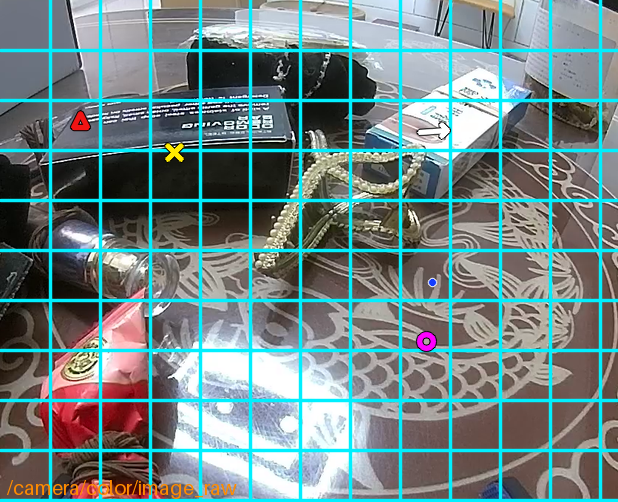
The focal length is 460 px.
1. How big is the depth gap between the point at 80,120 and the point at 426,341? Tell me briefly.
By about 4.5 cm.
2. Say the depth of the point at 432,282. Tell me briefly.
Looks like 16.7 cm.
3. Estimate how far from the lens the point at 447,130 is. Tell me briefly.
The point at 447,130 sits about 21.2 cm away.
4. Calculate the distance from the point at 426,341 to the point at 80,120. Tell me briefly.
About 17.8 cm apart.
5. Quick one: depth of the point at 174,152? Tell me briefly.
It's 17.2 cm away.
